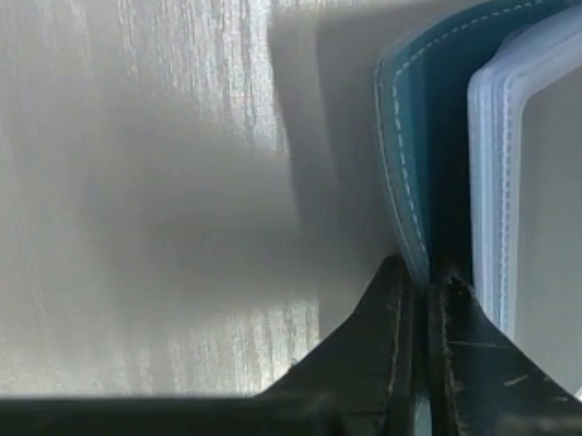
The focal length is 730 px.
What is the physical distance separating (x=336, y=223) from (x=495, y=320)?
35 mm

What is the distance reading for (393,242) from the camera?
146mm

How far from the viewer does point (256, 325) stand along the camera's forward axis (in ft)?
0.462

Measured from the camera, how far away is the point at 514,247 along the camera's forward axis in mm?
121

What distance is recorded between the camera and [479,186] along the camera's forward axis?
11.4cm

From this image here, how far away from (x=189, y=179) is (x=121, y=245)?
0.049ft

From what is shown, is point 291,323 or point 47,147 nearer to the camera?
point 47,147

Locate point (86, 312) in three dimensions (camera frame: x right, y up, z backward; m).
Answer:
(-0.032, -0.015, -0.125)

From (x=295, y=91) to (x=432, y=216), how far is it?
32mm

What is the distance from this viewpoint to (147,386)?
136 mm

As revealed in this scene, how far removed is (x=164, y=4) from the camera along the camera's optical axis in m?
0.108

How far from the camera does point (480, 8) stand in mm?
125

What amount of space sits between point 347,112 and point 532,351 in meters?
0.061

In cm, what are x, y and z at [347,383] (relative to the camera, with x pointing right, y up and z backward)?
(0.7, -1.9, -8.4)

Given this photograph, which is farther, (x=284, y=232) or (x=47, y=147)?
(x=284, y=232)

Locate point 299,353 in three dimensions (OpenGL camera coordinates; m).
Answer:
(0.002, -0.027, -0.148)

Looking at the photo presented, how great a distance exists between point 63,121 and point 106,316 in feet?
0.113

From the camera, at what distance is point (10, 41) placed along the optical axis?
10.2cm

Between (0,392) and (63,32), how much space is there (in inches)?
2.29

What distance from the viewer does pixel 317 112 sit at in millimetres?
126
